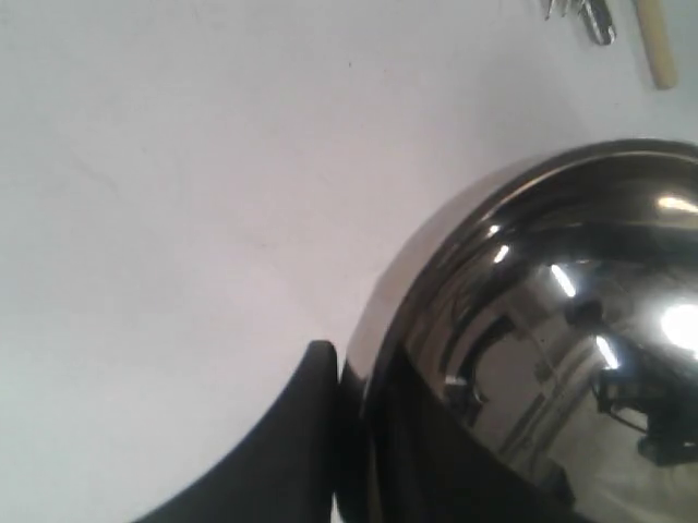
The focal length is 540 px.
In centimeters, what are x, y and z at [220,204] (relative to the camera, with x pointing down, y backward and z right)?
(-1.0, -15.9, -3.8)

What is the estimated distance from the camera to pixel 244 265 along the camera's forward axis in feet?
0.543

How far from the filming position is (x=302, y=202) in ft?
0.559

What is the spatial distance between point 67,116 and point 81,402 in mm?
79

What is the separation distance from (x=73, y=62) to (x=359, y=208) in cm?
9.1

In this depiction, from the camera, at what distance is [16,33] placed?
0.425 feet

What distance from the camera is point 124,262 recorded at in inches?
5.92

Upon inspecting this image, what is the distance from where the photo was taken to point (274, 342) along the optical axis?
17.4 centimetres

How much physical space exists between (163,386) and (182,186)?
6.0cm

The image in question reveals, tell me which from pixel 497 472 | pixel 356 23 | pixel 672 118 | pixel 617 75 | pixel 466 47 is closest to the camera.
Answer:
pixel 497 472

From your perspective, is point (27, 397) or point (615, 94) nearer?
point (27, 397)

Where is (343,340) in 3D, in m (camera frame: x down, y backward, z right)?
(0.036, -0.185, -0.002)

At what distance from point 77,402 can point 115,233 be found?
1.92 inches

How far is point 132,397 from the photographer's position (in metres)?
0.158

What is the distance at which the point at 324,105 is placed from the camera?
167 millimetres

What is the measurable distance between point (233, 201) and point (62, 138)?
47 mm

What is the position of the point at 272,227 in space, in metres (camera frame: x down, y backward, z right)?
(-0.003, -0.167, -0.024)

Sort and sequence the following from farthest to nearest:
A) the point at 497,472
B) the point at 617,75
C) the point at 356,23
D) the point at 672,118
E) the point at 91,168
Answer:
the point at 672,118 → the point at 617,75 → the point at 356,23 → the point at 91,168 → the point at 497,472

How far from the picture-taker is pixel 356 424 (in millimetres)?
95

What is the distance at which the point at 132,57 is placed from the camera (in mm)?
142

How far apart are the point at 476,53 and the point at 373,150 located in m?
0.052

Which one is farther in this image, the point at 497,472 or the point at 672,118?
the point at 672,118

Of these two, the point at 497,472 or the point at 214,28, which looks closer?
the point at 497,472
